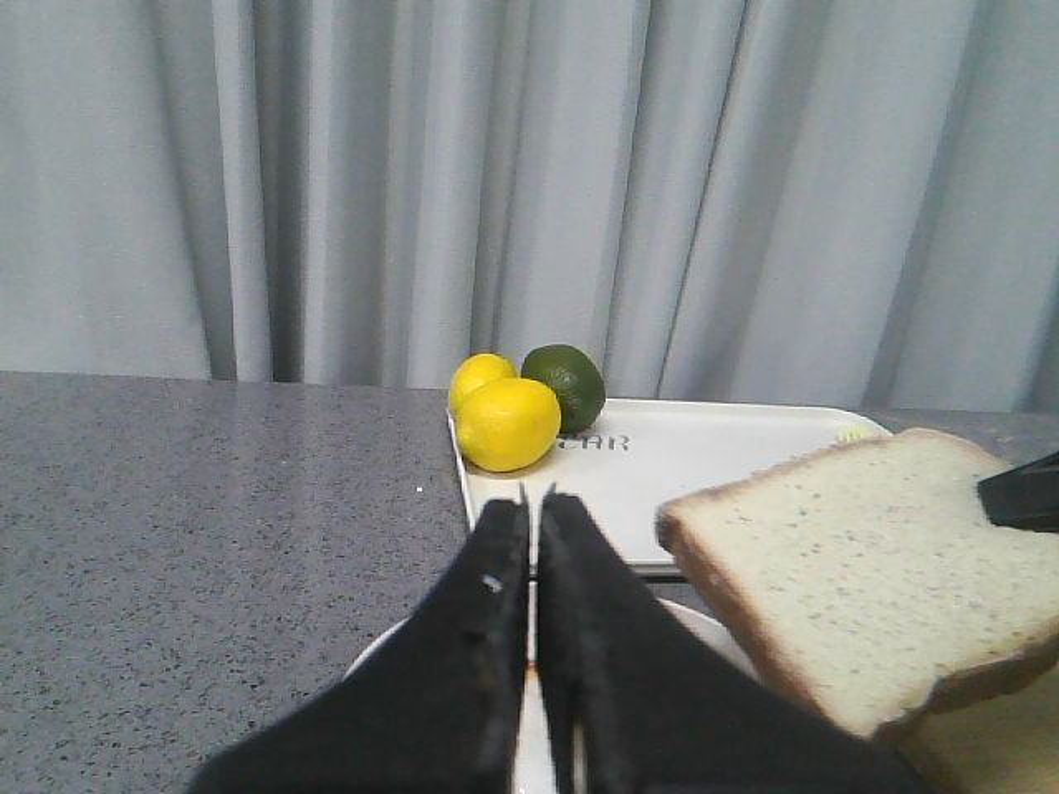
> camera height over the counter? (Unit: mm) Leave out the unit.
249
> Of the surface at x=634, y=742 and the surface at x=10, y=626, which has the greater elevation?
surface at x=634, y=742
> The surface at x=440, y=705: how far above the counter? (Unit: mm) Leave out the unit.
202
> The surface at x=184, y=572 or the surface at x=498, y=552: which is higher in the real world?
surface at x=498, y=552
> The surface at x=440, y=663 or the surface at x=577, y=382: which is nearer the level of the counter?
surface at x=577, y=382
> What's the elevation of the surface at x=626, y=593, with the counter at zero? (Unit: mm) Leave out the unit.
199
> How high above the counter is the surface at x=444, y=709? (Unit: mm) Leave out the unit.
202
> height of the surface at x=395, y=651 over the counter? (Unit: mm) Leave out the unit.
200
